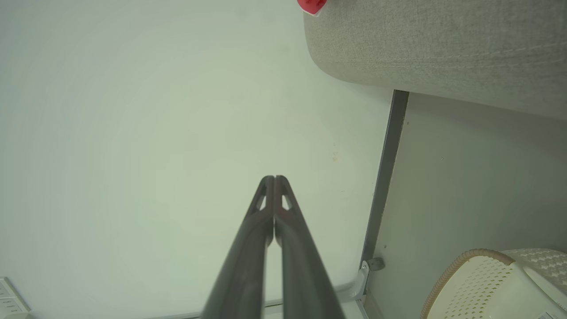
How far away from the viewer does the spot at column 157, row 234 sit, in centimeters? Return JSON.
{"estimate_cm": 69.5}

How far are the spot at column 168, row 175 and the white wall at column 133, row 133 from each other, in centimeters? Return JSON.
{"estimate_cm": 14.1}

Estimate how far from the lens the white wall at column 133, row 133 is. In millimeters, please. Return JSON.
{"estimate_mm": 542}

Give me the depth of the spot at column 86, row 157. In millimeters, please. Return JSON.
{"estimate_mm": 542}

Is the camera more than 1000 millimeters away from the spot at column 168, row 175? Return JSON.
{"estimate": false}

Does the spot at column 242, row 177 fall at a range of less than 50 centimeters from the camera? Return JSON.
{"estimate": false}

